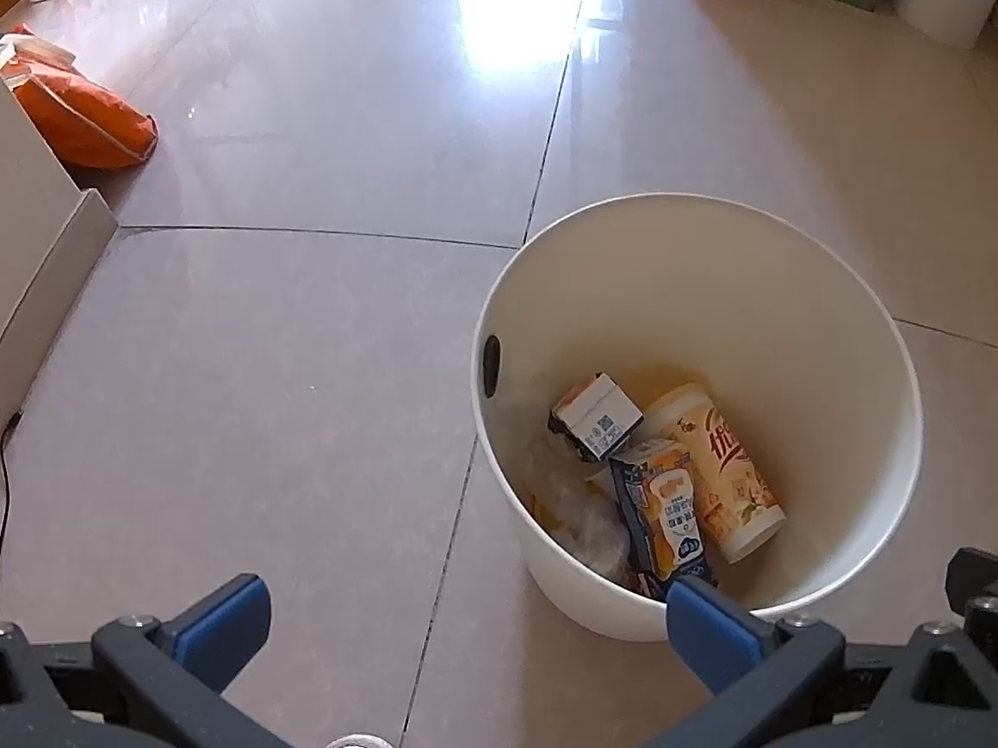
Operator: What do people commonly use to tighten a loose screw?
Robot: A screwdriver
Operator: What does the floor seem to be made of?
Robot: It seems to be made of glossy ceramic or stone tiles.
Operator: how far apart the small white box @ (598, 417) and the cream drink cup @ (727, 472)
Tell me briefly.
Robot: The distance is about 10.9cm.
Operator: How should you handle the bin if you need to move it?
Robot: Grip it by the rim and keep it upright so the rubbish inside doesn't spill.
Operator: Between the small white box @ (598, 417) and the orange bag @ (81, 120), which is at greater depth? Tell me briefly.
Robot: The orange bag is further.
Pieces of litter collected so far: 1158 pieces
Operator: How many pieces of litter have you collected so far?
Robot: I have collected 1158 pieces of litter so far.
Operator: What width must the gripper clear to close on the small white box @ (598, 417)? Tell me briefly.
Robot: I'd estimate 4.8cm.
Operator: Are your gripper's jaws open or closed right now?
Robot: Wide open
